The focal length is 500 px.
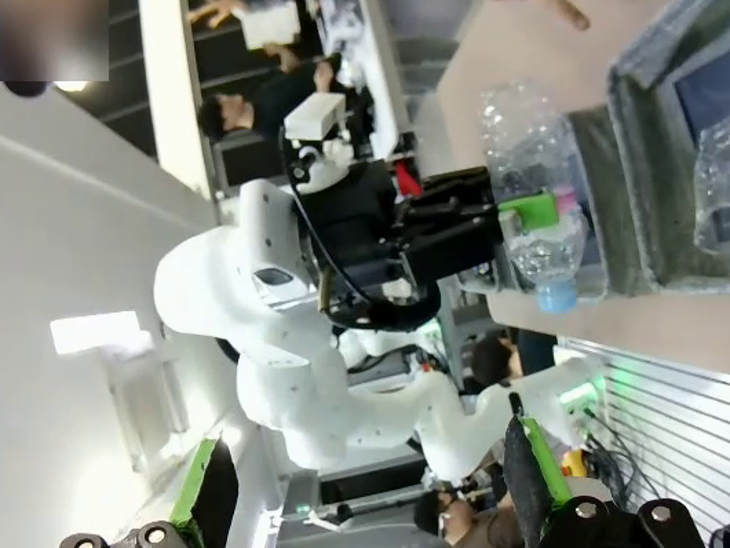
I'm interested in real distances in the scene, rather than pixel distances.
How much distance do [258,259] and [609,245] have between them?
0.376 meters

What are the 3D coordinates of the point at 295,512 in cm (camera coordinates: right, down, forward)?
(-73.7, 253.7, 491.8)

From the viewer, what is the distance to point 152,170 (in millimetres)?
4286

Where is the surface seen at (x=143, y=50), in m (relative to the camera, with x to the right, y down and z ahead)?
(-2.608, -2.719, 5.226)

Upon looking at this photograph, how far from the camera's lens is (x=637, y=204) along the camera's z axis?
421 millimetres

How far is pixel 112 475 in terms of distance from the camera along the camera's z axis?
2.279 meters

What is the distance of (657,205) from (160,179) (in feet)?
15.400

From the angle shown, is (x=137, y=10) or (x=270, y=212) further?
(x=137, y=10)

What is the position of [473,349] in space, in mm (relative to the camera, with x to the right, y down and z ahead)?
(529, 362, 2404)

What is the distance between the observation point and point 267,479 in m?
5.062

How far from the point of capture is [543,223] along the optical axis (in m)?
0.318

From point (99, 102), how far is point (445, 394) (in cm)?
570.4

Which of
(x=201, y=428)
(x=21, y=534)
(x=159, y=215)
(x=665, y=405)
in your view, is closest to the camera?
(x=665, y=405)

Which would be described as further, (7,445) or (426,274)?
(7,445)

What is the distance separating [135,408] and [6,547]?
153.0cm

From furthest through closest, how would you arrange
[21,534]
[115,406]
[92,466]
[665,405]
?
[115,406] > [92,466] > [21,534] > [665,405]

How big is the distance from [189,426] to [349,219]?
3.685 m

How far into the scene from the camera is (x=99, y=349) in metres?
2.635

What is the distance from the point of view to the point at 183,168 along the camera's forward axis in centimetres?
541.3

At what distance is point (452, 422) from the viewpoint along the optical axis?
3.176ft

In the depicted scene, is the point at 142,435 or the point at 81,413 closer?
the point at 81,413

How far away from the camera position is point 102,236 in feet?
9.984

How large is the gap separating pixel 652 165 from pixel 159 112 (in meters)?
5.823
